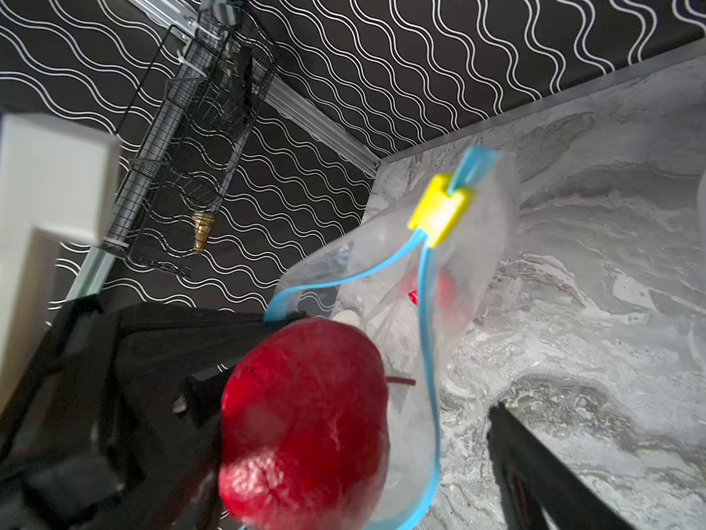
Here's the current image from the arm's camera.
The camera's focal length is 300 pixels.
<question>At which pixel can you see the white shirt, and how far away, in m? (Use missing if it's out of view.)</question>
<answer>missing</answer>
<question>Is pixel x=388, y=68 or pixel x=465, y=49 the nearer one?</question>
<answer>pixel x=465, y=49</answer>
